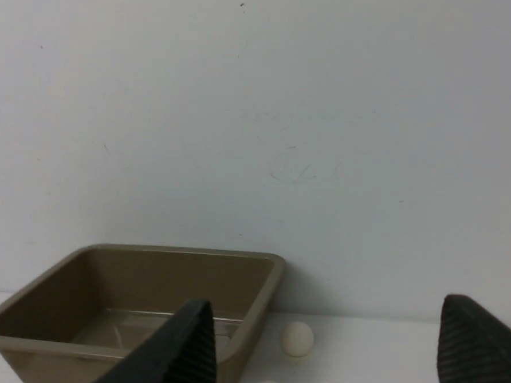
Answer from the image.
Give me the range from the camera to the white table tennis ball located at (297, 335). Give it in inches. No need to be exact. About 24 inches from the camera.
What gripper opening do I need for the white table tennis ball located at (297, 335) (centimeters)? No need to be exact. About 4 centimeters.
